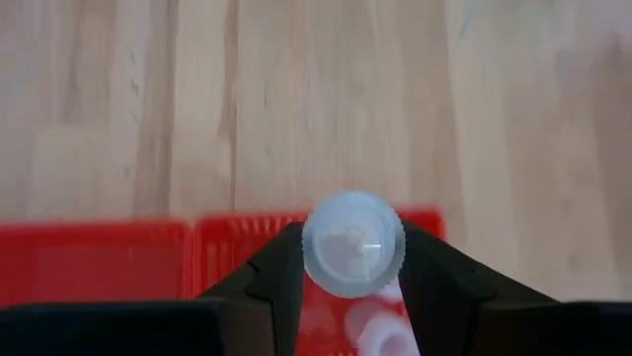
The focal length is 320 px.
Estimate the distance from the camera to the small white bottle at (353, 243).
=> approx. 0.089 meters
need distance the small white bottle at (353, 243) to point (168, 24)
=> approx. 0.254 meters
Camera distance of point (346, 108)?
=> approx. 0.266 meters
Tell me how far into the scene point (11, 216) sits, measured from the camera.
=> approx. 0.217 meters
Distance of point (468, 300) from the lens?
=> approx. 0.061 meters
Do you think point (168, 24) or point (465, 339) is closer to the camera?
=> point (465, 339)
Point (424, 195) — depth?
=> approx. 0.263 meters
